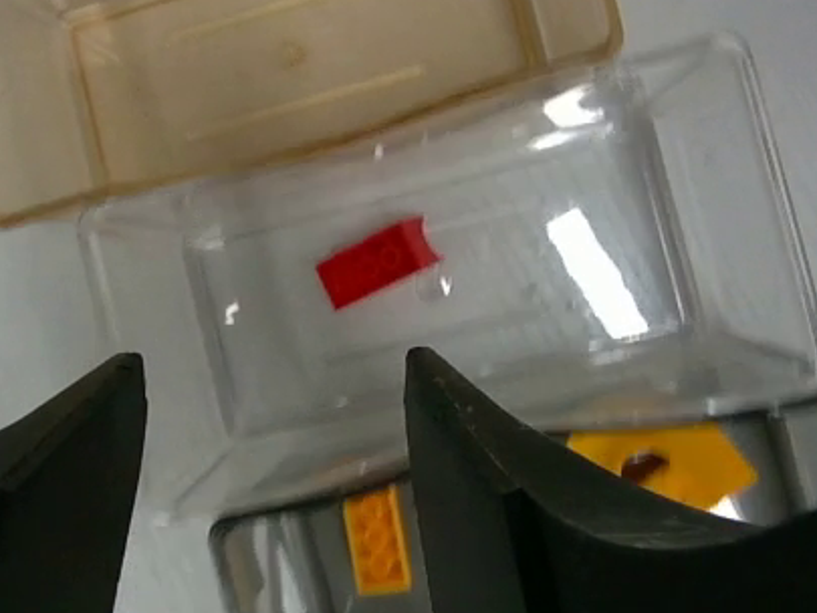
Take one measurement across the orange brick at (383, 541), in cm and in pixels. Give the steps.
Physical size ≈ 1.7 cm
Endpoints: (350, 547), (406, 538)
Apparent size = √((406 − 350)² + (547 − 538)²) = 57 px
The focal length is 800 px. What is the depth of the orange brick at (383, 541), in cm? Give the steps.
Distance = focal length × physical size ÷ apparent size = 800 × 1.7 ÷ 57 = 23.9 cm
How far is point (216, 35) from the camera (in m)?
0.257
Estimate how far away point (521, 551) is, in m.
0.069
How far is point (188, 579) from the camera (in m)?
0.261
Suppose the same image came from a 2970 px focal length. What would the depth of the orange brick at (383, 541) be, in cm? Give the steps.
Distance = focal length × physical size ÷ apparent size = 2970 × 1.7 ÷ 57 = 88.6 cm
